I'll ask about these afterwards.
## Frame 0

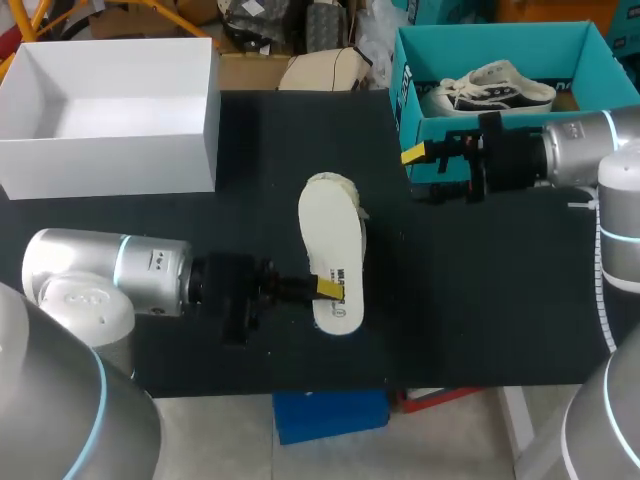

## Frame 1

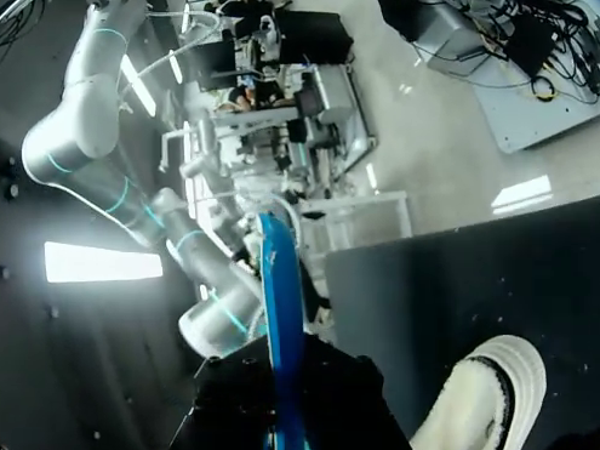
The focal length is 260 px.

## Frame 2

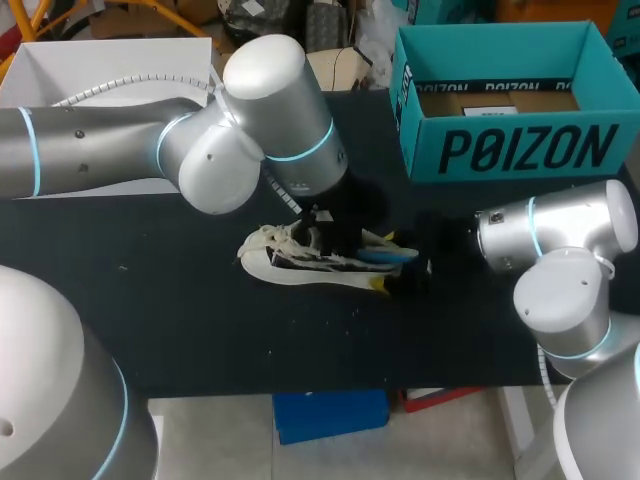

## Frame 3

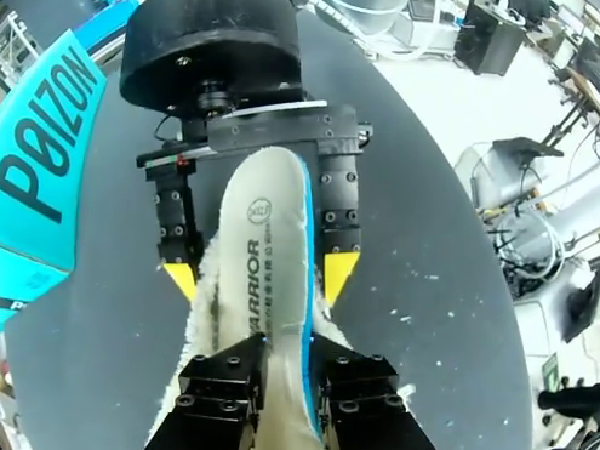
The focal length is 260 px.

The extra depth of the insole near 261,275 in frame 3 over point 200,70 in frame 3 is 3.7cm.
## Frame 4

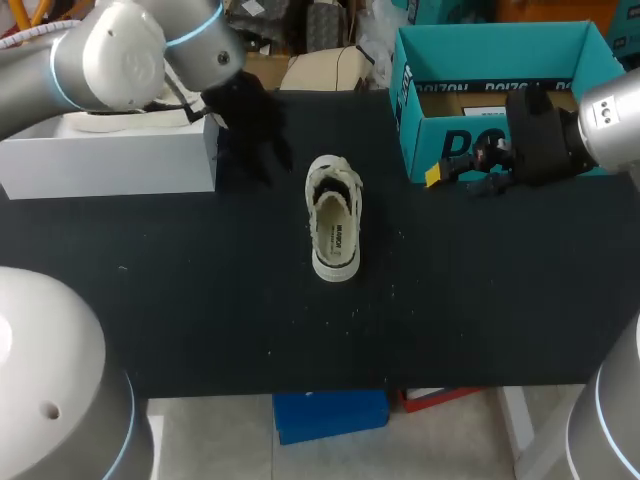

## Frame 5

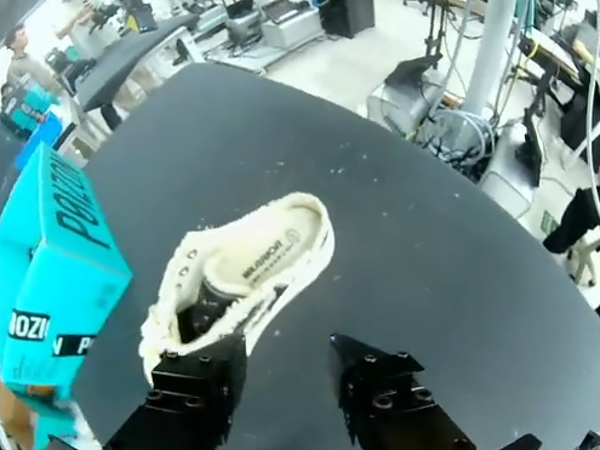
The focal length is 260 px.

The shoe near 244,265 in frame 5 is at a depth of 24.8cm.
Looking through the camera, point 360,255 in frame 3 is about 17.8cm away.
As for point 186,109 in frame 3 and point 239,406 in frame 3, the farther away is point 186,109 in frame 3.
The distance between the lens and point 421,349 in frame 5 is 21.1cm.
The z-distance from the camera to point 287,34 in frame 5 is 150.9cm.
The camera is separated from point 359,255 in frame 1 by 43.9cm.
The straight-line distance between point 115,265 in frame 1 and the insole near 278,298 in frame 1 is 281.2cm.
